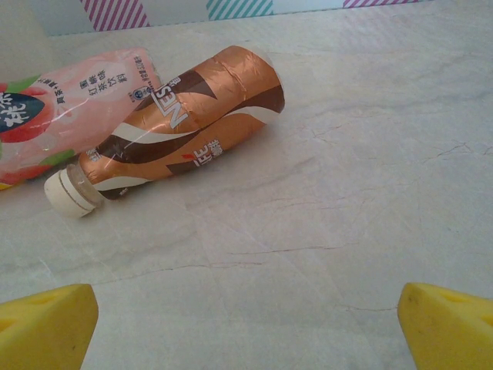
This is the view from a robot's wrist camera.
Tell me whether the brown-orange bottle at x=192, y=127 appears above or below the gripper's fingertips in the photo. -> Above.
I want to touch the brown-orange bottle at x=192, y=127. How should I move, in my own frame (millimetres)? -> left 33, up 22 and forward 115
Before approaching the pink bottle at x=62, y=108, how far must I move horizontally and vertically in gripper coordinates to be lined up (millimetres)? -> left 127 and up 29
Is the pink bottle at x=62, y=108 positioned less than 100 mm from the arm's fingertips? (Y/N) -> N.
